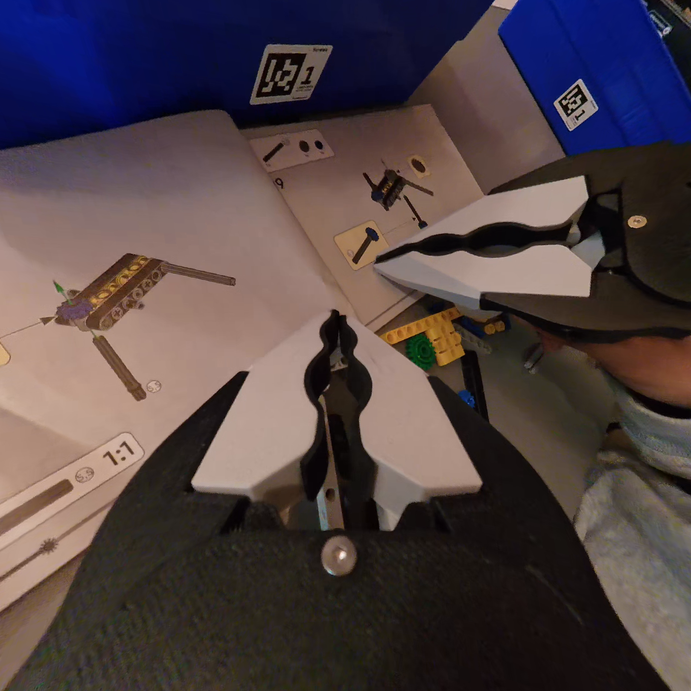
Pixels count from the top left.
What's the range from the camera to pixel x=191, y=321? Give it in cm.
12.1
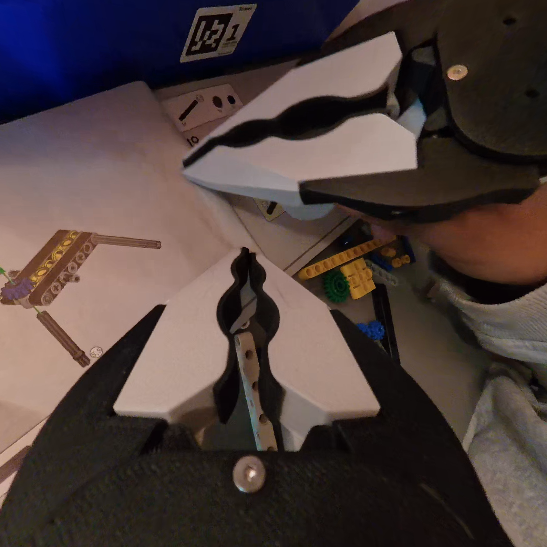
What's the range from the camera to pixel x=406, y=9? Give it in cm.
11.7
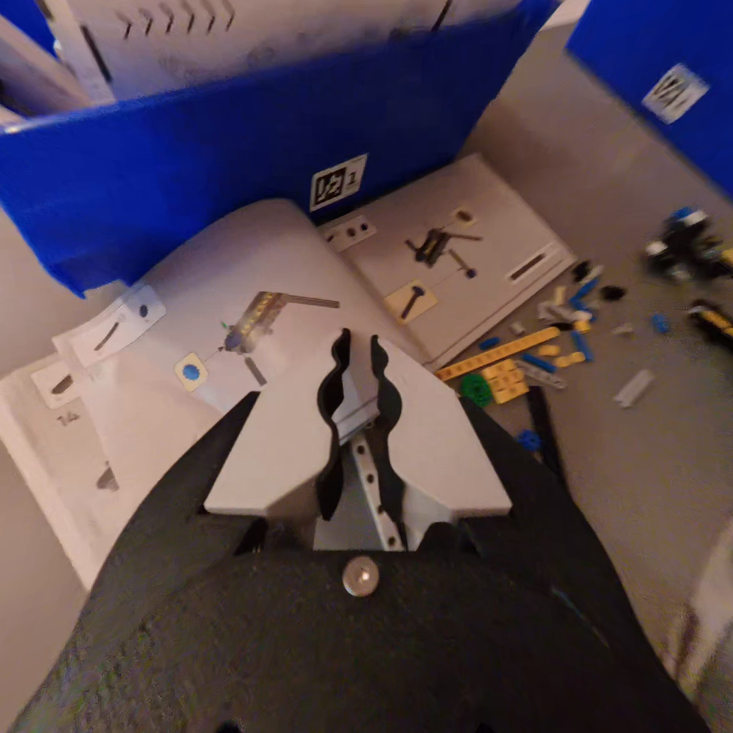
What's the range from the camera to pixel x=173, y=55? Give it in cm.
9.7
